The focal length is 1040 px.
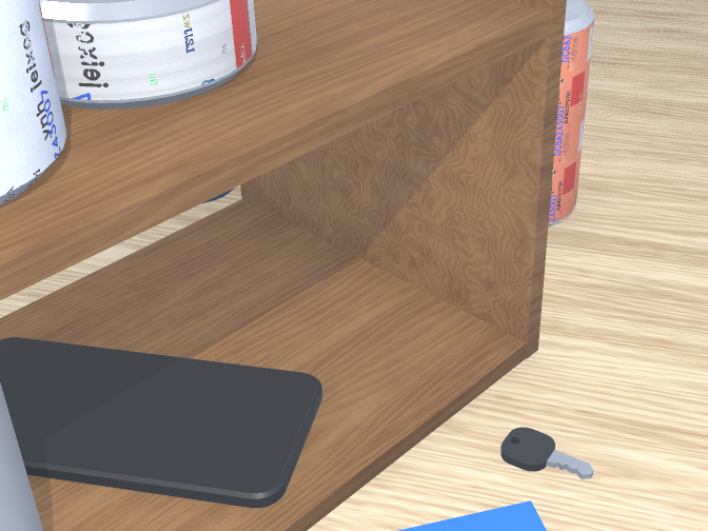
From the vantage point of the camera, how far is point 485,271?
0.49m

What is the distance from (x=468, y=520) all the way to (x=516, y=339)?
113 mm

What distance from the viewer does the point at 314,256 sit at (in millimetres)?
558

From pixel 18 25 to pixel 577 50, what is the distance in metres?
0.34

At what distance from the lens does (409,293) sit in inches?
20.74

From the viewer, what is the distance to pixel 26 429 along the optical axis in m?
0.44

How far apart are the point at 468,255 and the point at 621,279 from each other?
0.10 m

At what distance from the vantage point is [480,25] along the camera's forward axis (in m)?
0.39

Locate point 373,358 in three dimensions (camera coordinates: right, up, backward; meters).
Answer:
(0.009, -0.043, -0.484)

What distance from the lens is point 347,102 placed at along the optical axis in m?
0.34

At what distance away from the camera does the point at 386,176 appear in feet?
1.68

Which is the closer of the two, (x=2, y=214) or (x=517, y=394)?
(x=2, y=214)

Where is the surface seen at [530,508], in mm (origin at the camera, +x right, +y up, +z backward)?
(70, -96, -409)

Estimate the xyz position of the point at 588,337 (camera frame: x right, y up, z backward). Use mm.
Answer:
(115, -35, -506)

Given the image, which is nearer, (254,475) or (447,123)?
(254,475)

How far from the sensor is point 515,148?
1.451 ft

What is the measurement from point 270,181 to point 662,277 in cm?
22.1

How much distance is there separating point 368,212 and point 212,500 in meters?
0.18

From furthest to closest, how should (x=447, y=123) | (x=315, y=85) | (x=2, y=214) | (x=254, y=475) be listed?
(x=447, y=123) > (x=254, y=475) > (x=315, y=85) > (x=2, y=214)

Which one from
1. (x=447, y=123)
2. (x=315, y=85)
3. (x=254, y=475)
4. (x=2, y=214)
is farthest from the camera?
(x=447, y=123)

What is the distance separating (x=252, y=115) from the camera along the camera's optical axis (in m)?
0.33

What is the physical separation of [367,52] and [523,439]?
0.18m

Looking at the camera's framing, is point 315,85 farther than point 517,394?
No
